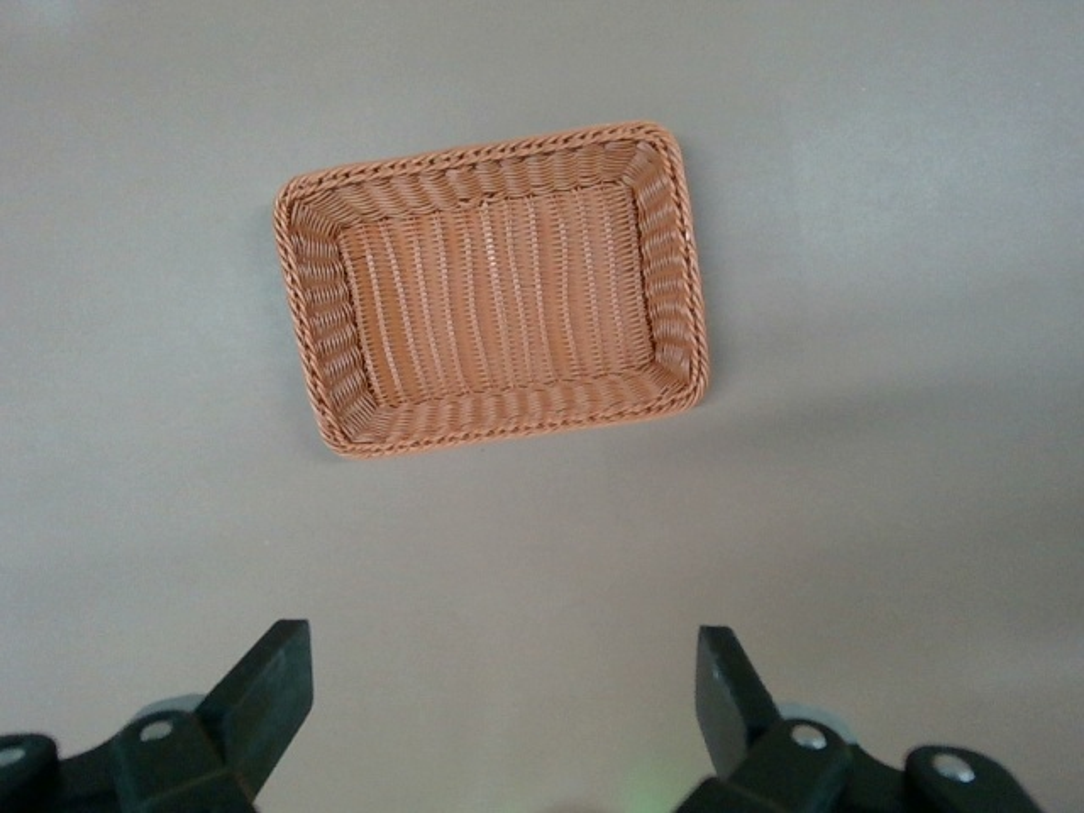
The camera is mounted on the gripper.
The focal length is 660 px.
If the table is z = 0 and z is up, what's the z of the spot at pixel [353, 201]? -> 34 mm.
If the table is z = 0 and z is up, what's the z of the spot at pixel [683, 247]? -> 62 mm.
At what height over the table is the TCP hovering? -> 472 mm.
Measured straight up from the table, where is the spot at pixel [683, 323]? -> 52 mm.
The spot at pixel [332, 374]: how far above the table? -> 43 mm.
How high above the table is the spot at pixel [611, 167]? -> 25 mm.
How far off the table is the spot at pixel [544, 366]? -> 0 mm.
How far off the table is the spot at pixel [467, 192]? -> 21 mm.
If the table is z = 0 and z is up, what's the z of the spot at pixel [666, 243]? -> 42 mm.
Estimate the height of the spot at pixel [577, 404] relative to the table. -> 41 mm.
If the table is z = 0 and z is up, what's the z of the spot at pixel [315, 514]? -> 0 mm.
